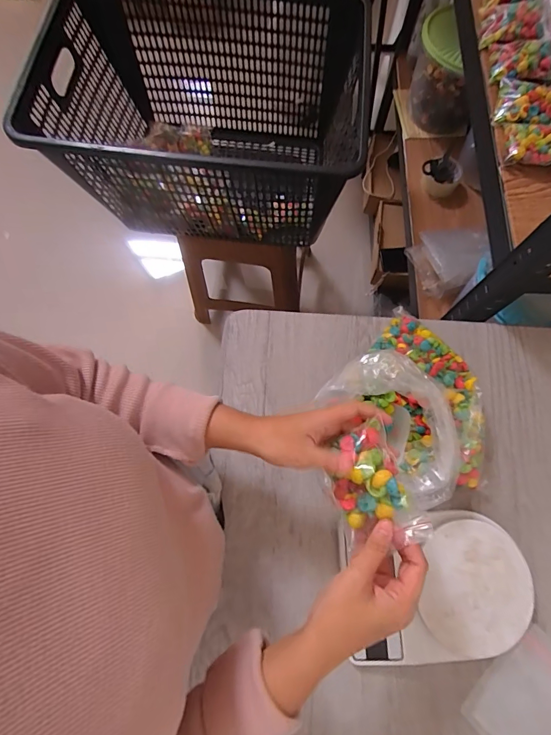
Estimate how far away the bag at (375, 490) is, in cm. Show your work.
Edges: (349, 431), (405, 546)
Real size ≈ 11.2 cm
Apparent size = sqrt((405 - 349)^2 + (546 - 431)^2) = 128 px
Focal length ≈ 390 px
Depth = focal length * real size / apparent size = 390 * 11.2 / 128 = 34.1 cm
